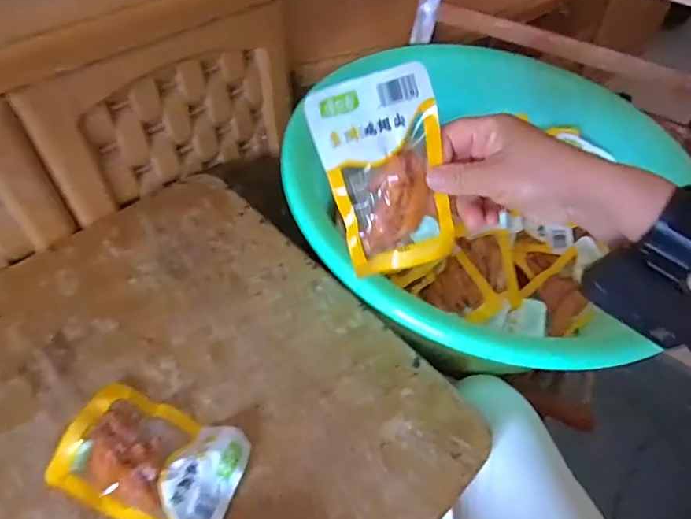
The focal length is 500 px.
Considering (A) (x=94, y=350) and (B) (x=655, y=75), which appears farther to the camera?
(B) (x=655, y=75)

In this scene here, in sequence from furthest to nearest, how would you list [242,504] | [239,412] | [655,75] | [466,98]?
[466,98] → [655,75] → [239,412] → [242,504]

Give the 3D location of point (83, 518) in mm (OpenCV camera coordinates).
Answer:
(-183, 181, 374)

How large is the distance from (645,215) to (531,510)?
0.862 ft

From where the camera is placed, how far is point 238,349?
0.46m

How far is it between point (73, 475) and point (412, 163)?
0.33m

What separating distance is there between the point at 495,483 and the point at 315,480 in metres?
0.16

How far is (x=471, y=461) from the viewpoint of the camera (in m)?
0.41

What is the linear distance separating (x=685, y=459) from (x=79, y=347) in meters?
0.87

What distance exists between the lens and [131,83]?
0.49m

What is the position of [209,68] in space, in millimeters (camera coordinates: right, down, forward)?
(-147, -208, 551)

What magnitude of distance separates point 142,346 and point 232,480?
149 mm

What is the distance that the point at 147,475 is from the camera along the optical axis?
0.38 m

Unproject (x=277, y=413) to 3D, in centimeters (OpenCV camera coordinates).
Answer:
(-5.6, 12.7, 42.8)

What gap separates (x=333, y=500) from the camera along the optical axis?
38.8 centimetres

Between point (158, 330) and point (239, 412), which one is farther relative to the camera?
point (158, 330)

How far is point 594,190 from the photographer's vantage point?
11.89 inches

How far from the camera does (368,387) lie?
0.44 meters

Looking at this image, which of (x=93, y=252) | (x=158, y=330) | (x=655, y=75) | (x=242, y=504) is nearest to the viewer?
(x=242, y=504)

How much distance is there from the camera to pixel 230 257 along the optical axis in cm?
52.4

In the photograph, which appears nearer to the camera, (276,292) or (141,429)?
(141,429)

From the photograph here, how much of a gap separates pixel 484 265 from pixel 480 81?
282 mm

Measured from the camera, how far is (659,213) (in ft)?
0.96
